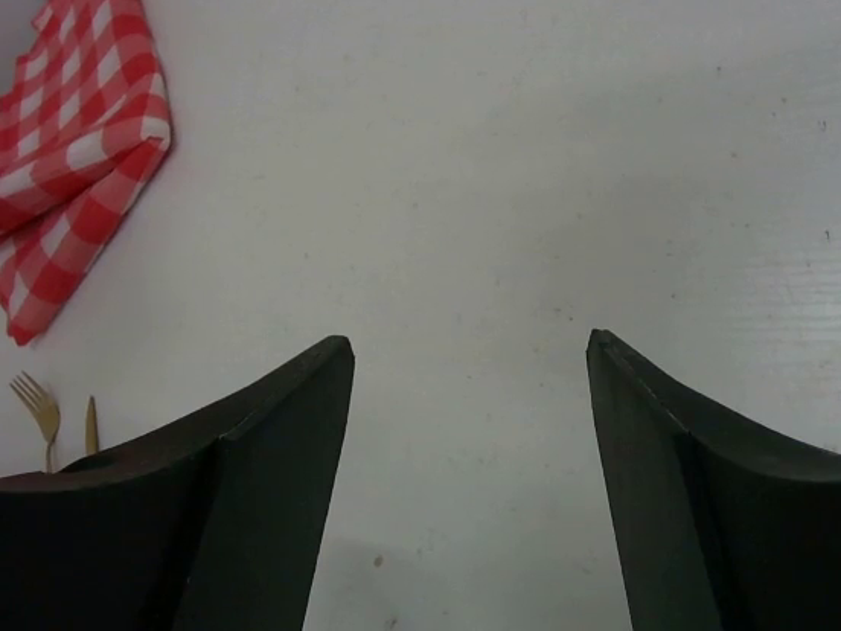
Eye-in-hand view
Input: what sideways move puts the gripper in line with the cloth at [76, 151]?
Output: 30.9 centimetres to the left.
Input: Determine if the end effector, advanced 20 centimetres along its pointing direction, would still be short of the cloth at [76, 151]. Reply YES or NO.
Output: YES.
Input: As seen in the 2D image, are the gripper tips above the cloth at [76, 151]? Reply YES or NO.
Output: NO.
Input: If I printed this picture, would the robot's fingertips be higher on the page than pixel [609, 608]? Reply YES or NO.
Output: YES.
